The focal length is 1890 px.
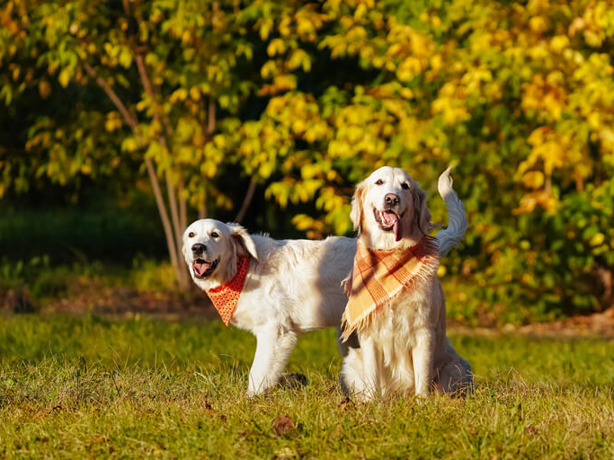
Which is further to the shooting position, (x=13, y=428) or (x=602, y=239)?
(x=602, y=239)

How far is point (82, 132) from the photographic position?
870 inches

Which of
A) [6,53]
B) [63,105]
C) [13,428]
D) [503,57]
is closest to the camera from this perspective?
[13,428]

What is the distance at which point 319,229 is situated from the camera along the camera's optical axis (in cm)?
2037

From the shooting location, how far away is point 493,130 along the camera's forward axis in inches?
765

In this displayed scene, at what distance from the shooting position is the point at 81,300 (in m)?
21.9

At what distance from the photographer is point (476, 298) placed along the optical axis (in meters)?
20.3

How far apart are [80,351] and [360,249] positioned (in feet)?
15.7

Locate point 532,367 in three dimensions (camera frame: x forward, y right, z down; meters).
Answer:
(14.37, 1.71, 1.04)

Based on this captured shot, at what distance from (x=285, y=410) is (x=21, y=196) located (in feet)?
142

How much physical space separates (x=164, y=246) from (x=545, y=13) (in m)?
15.5

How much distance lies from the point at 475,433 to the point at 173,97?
42.5 feet

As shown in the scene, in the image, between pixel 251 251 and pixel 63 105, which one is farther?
pixel 63 105

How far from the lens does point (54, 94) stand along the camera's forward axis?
26931mm

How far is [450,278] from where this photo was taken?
72.6 feet

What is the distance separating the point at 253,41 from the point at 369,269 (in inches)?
493

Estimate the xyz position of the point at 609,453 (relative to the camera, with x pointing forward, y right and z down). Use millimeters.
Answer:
(7661, 1227, 905)

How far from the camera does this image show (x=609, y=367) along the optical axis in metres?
14.1

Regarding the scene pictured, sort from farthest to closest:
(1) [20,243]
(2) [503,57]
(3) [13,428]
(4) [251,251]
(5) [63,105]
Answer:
(1) [20,243] > (5) [63,105] > (2) [503,57] > (4) [251,251] > (3) [13,428]

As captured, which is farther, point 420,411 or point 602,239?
point 602,239

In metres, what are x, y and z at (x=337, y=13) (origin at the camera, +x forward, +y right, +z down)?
(19.55, 0.32, -2.23)

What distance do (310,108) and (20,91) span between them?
13.9ft

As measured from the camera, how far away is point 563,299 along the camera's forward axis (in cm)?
2124
